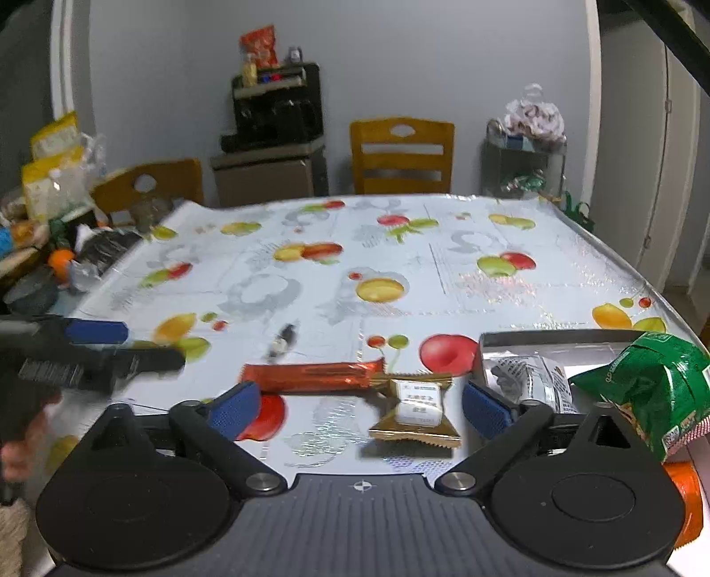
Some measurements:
* **3D distance between the surface at column 333, row 362 and the surface at column 320, row 387:** 37 millimeters
* **3D distance between the surface at column 117, row 473 and the surface at column 604, row 190:** 2987 millimeters
* **3D distance between the surface at column 264, row 32 and the surface at column 471, row 361:** 1613 millimeters
* **the surface at column 471, row 361 camera range:** 275 millimeters
* **the surface at column 117, row 473 camera depth:** 46 millimeters
* **distance camera to the surface at column 264, row 32:** 1077 millimeters
